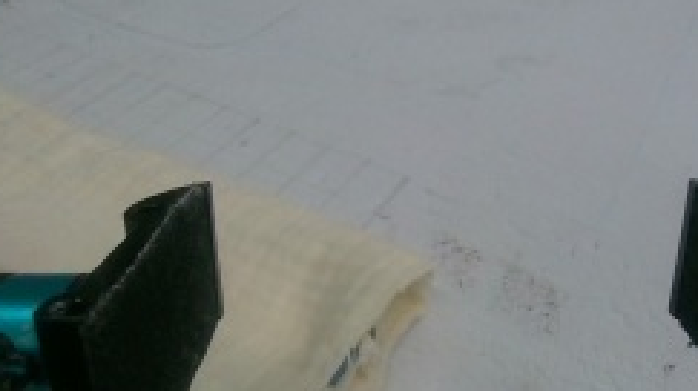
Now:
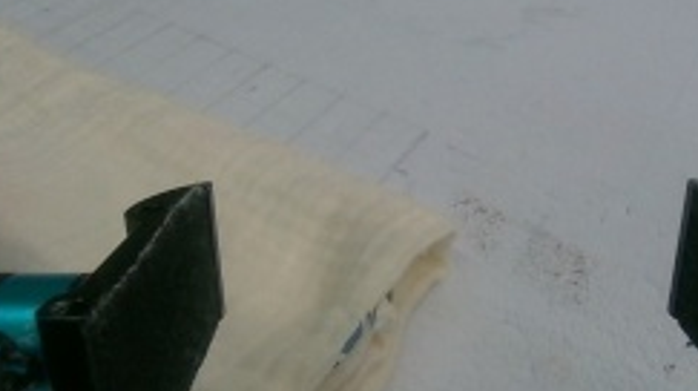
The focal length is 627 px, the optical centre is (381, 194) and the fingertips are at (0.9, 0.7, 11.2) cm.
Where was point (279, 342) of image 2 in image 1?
[272, 380]
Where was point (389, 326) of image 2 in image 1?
[372, 361]
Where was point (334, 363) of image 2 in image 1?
out of view
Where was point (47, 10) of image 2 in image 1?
[50, 75]
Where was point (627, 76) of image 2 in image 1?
[595, 118]
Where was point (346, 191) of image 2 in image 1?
[331, 236]
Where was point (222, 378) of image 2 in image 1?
out of view
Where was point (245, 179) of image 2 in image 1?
[238, 229]
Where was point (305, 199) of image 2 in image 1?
[294, 246]
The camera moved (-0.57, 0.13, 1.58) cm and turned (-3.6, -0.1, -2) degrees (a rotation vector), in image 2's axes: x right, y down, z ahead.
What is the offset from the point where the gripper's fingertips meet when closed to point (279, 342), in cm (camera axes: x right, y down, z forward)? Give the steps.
In image 1: (272, 380)
Lens distortion: small, but there's too little parallax to triangulate reliably
Estimated depth ≈ 14.9 cm
Right of the camera = (x − centre x) × depth / focal length = (279 − 381) × 14.9 / 627 = -2.4 cm
Down from the camera = (y − centre y) × depth / focal length = (342 − 194) × 14.9 / 627 = 3.5 cm
From the fingertips = (right, down, depth) − fingertips = (-2.4, 3.5, 14.9) − (0.9, 0.7, 11.2) = (-3.3, 2.8, 3.7) cm
Would closing now pinch that exact spot? no
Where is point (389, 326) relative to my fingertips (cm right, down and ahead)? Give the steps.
In image 1: (372, 361)
Lens distortion: small
Corrected for the turn = (372, 361) rotated by (3.6, 0.1, 2) degrees = (368, 319)
Disparity in x = 368 − 389 = -21 px
Pixels from centre = 368 − 381 = -13 px
Depth = (focal length × move right − pixels from centre × move ahead) / disparity = (627 × (-0.57) − (-13) × 1.58) / (-21) = (-357.39 − (-20.54)) / (-21) = -336.85 / (-21) = 16.0 cm
Right of the camera = (x − centre x) × depth / focal length = (389 − 381) × 16.0 / 627 = 0.2 cm
Down from the camera = (y − centre y) × depth / focal length = (326 − 194) × 16.0 / 627 = 3.4 cm
From the fingertips = (right, down, depth) − fingertips = (0.2, 3.4, 16.0) − (0.9, 0.7, 11.2) = (-0.7, 2.7, 4.8) cm
Would closing now pinch that exact spot? no
